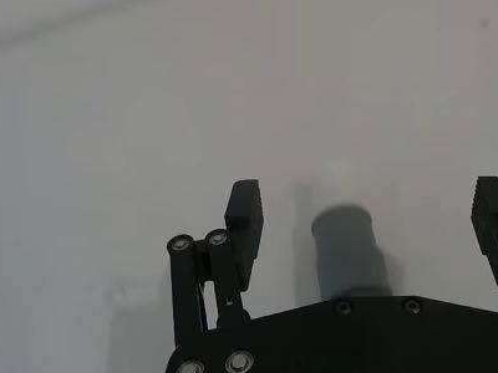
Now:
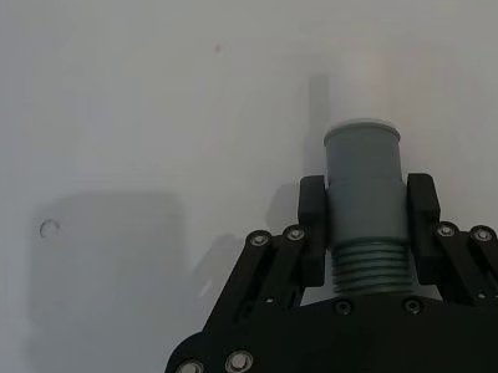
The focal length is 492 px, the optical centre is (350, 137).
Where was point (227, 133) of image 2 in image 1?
[281, 224]
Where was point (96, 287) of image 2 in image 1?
[156, 343]
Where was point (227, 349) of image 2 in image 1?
on the gripper
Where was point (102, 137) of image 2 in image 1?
[177, 219]
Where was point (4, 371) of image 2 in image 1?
out of view
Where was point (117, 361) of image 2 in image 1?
out of view
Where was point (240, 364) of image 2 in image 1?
on the gripper
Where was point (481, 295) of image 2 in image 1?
on the gripper
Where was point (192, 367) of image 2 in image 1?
on the gripper
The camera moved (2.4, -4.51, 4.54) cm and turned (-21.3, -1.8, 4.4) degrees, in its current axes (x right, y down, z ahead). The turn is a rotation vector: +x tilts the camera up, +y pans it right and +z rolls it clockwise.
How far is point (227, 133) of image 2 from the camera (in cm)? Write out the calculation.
Match in image 1: (281, 224)
Lens distortion: small
Corrected for the turn = (281, 224) rotated by (21.3, 1.8, -4.4) degrees = (296, 44)
Shift in y = 44 - 133 = -89 px
Pixels from centre = 44 - 137 = -93 px
Depth = (focal length * move down - pixels from centre * move ahead) / shift = (492 * (-4.51) - (-93) * 4.54) / (-89) = (-2218.92 - (-422.22)) / (-89) = -1796.7 / (-89) = 20.2 cm
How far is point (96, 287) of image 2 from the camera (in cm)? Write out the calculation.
Match in image 1: (156, 343)
Lens distortion: small
Corrected for the turn = (156, 343) rotated by (21.3, 1.8, -4.4) degrees = (197, 160)
Shift in y = 160 - 287 = -127 px
Pixels from centre = 160 - 137 = 23 px
Depth = (focal length * move down - pixels from centre * move ahead) / shift = (492 * (-4.51) - 23 * 4.54) / (-127) = (-2218.92 - 104.42) / (-127) = -2323.34 / (-127) = 18.3 cm
